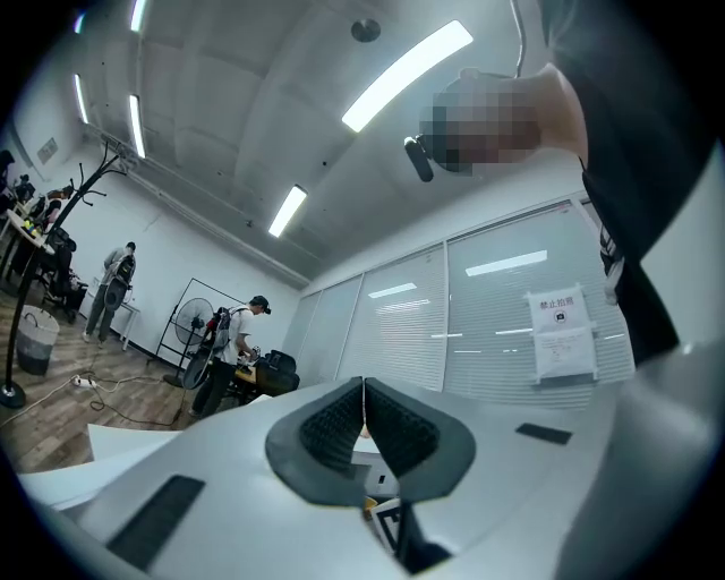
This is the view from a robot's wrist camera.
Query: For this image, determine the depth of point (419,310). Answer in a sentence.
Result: From the lens, point (419,310) is about 1.41 m away.
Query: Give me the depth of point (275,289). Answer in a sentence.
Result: The camera sees point (275,289) at a depth of 3.75 m.
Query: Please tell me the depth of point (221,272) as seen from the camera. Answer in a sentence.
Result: From the lens, point (221,272) is about 3.01 m away.
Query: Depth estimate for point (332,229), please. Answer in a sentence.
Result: Seen from the camera, point (332,229) lies at a depth of 3.49 m.
